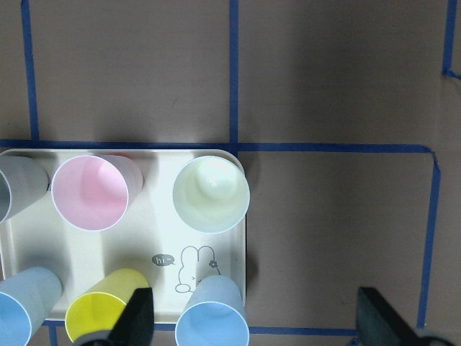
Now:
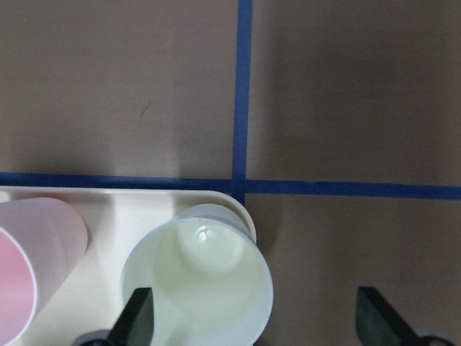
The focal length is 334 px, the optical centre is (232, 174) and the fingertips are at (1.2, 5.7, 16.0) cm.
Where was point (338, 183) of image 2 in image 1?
[295, 143]
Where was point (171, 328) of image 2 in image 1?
[198, 222]
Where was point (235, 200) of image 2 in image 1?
[231, 154]
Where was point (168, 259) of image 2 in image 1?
[192, 190]
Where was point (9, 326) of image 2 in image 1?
[107, 222]
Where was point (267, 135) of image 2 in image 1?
[250, 115]
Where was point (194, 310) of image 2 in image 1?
[210, 215]
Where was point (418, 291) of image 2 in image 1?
[348, 211]
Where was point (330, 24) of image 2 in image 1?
[289, 45]
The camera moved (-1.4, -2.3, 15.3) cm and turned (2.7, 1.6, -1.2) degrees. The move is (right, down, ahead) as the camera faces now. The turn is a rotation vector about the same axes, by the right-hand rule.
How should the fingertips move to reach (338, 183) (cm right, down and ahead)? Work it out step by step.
Same point in image 1: (295, 143)
Lens distortion: small
With the camera's turn undone = (295, 143) rotated by (-2.7, -1.6, 1.2) degrees = (286, 160)
Parallax in x = 286 − 338 = -52 px
Pixels from centre = 286 − 232 = 54 px
Depth = (focal length × move right − pixels from centre × move ahead) / parallax = (334 × (-1.4) − 54 × 15.3) / (-52) = (-467.6 − 826.2) / (-52) = -1293.8 / (-52) = 24.9 cm
Right of the camera = (x − centre x) × depth / focal length = (338 − 232) × 24.9 / 334 = 7.9 cm
Down from the camera = (y − centre y) × depth / focal length = (183 − 174) × 24.9 / 334 = 0.7 cm
Offset = (right, down, depth) − fingertips = (7.9, 0.7, 24.9) − (1.2, 5.7, 16.0) = (6.7, -5.0, 8.9) cm
Would the fingertips close on that exact spot? no
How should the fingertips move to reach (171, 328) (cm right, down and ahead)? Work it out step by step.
Same point in image 1: (198, 222)
Lens distortion: small
With the camera's turn undone = (198, 222) rotated by (-2.7, -1.6, 1.2) degrees = (187, 238)
Parallax in y = 238 − 328 = -90 px
Pixels from centre = 238 − 174 = 64 px
Depth = (focal length × move down − pixels from centre × move ahead) / parallax = (334 × (-2.3) − 64 × 15.3) / (-90) = (-768.2 − 979.2) / (-90) = -1747.4 / (-90) = 19.4 cm
Right of the camera = (x − centre x) × depth / focal length = (171 − 232) × 19.4 / 334 = -3.5 cm
Down from the camera = (y − centre y) × depth / focal length = (328 − 174) × 19.4 / 334 = 8.9 cm
Offset = (right, down, depth) − fingertips = (-3.5, 8.9, 19.4) − (1.2, 5.7, 16.0) = (-4.7, 3.2, 3.4) cm
Would the fingertips close on that exact spot? no
